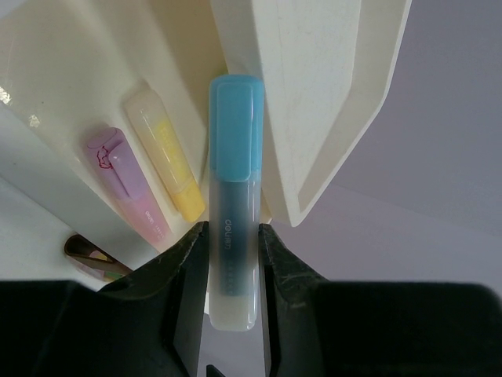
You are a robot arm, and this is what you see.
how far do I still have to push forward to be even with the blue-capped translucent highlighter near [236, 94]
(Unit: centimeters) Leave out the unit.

2.6

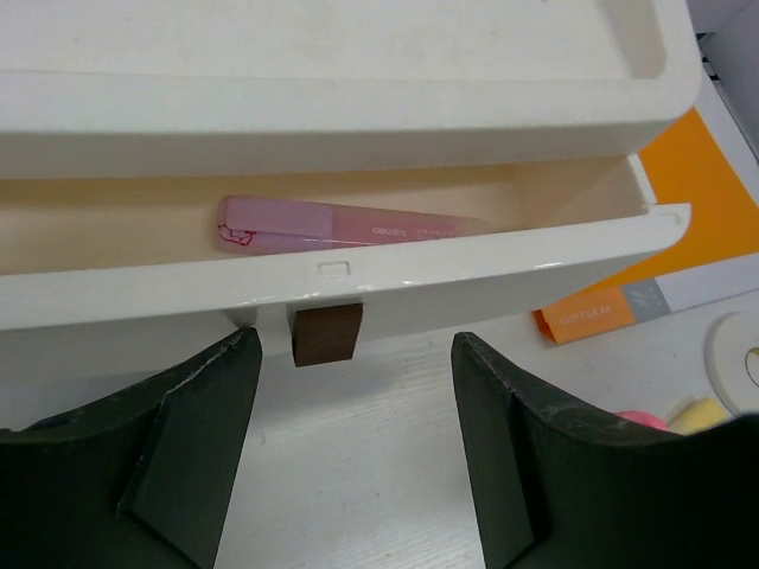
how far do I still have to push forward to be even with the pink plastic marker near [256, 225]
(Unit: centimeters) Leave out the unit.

5.4

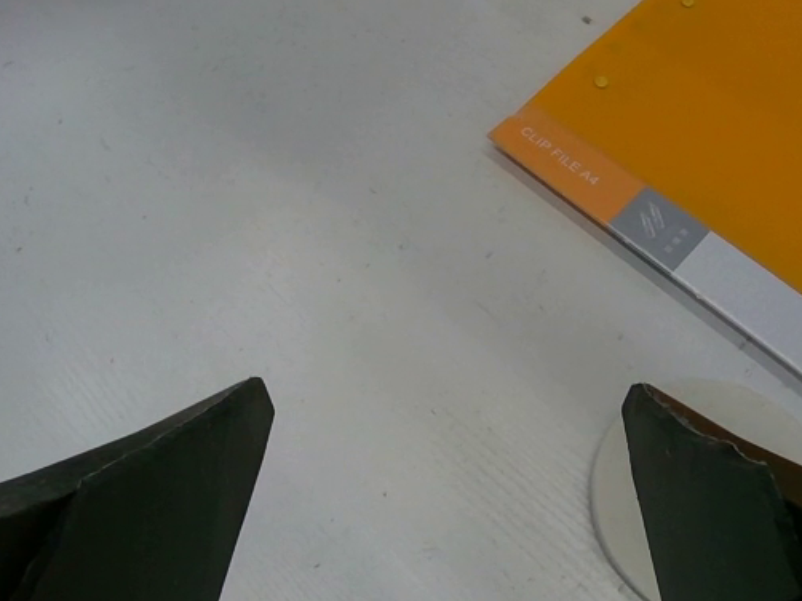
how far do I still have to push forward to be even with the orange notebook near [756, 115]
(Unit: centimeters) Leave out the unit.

23.9

